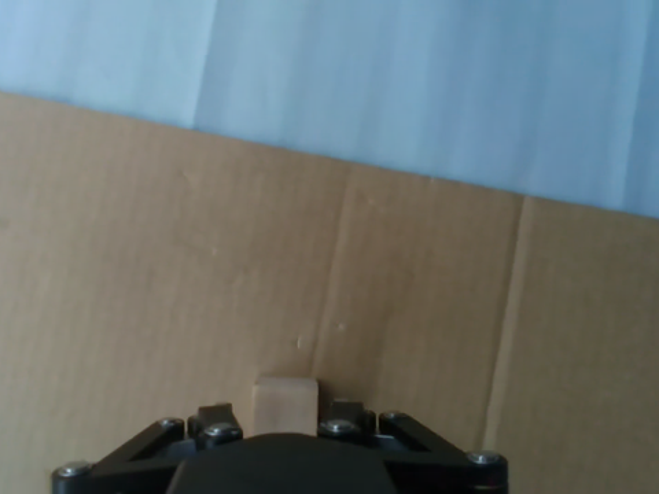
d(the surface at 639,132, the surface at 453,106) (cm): 9.3
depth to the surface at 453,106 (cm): 32.2
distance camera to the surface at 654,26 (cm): 32.8
